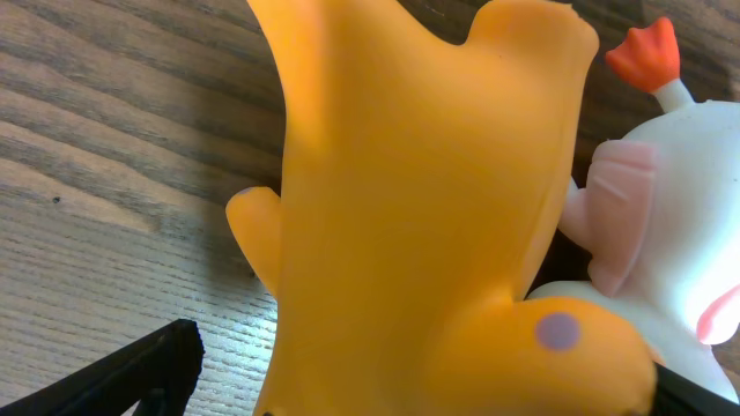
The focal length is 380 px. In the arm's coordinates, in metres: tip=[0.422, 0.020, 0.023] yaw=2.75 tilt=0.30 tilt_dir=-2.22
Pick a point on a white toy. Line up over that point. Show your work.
White toy: pixel (682, 231)
Spot straight below the gripper: (362, 289)
Offset right in the picture ≈ 0.074 m
Offset up in the picture ≈ 0.031 m
Picture right, in the arm's axes = (cos(yaw), sin(yaw)) = (cos(2.75), sin(2.75)) = (-0.924, 0.382)
Picture up, in the arm's axes = (-sin(yaw), cos(yaw)) = (-0.382, -0.924)
Move = offset right * picture right + offset up * picture up = 0.074 * (-0.924, 0.382) + 0.031 * (-0.382, -0.924) = (-0.080, 0.000) m
New position = tip + move = (0.422, 0.020) + (-0.080, 0.000) = (0.342, 0.020) m
Length of the move = sqrt((-0.080)^2 + 0.000^2) = 0.080 m
Lined up before the move (within 0.02 m)? 0.080 >= 0.02, so no
